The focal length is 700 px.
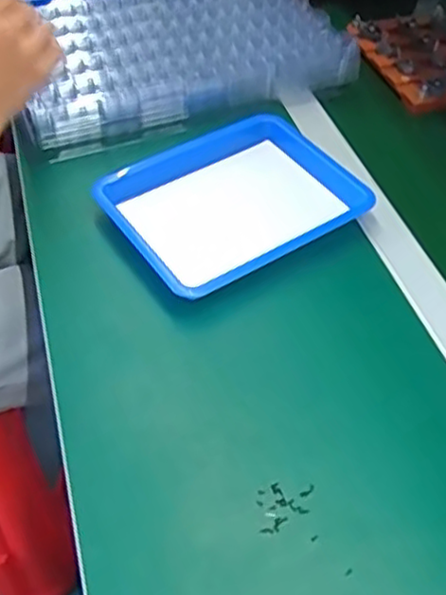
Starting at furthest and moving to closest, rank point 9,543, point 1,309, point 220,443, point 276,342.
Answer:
point 9,543 > point 1,309 > point 276,342 > point 220,443

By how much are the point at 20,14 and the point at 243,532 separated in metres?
0.443

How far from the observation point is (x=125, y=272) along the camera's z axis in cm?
60.6

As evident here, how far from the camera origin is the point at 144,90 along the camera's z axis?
27.95 inches

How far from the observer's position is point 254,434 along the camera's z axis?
1.680 ft

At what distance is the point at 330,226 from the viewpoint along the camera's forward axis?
0.629m

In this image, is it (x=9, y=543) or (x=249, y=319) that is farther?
(x=9, y=543)

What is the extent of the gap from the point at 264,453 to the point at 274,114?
0.368 metres

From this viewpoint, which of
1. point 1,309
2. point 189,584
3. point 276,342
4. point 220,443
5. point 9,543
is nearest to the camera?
point 189,584

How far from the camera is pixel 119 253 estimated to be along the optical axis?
620mm

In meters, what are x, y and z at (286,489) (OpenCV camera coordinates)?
(0.043, 0.128, 0.487)

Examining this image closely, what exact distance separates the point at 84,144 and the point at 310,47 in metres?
0.273

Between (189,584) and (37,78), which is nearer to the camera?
(189,584)

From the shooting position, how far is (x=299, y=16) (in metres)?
0.801

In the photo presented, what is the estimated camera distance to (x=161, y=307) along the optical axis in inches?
22.84

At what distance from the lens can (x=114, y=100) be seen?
2.302 ft

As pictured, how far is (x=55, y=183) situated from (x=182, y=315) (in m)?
0.223

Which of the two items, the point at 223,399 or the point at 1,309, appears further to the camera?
the point at 1,309

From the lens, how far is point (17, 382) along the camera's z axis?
763mm

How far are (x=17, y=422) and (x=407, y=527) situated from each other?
560 millimetres

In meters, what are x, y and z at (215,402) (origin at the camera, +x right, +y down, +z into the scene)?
(-0.006, 0.076, 0.526)

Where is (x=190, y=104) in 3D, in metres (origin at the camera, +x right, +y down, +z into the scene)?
(-0.034, -0.204, 0.729)

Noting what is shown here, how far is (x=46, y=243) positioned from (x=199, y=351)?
19.3cm
